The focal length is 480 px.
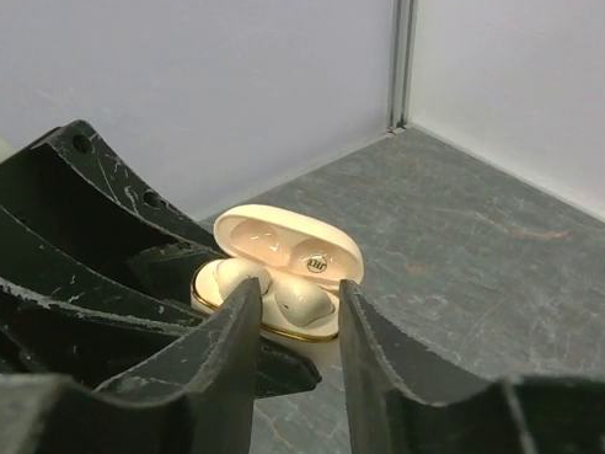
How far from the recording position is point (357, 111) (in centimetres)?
88.2

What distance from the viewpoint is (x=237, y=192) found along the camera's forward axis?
78.2 cm

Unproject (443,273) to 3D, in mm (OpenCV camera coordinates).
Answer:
(175, 58, 595)

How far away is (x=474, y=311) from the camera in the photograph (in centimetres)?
54.6

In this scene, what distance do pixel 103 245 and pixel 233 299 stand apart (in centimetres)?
8.4

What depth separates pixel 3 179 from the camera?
16.0 cm

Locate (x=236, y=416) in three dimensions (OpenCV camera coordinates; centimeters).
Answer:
(-1.3, 3.7, 9.4)

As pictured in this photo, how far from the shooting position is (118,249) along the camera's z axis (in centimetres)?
18.7

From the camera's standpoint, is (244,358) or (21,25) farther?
(21,25)

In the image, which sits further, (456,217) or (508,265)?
(456,217)

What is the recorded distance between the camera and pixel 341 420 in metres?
0.46

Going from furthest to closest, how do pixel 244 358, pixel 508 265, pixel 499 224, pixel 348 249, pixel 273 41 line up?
pixel 273 41
pixel 499 224
pixel 508 265
pixel 348 249
pixel 244 358

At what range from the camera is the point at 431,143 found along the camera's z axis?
0.84 metres

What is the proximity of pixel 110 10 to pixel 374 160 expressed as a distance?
44.6cm

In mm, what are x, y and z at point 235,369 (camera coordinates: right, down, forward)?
(-13, 28, 95)

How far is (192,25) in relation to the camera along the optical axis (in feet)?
2.06

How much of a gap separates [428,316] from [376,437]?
0.50m

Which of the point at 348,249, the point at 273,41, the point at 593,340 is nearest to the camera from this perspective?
the point at 348,249

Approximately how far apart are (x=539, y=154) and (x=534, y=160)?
0.01 meters

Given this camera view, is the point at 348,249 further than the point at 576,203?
No

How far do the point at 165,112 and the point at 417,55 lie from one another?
0.46m

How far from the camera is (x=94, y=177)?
17.2cm

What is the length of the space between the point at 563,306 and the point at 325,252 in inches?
19.30
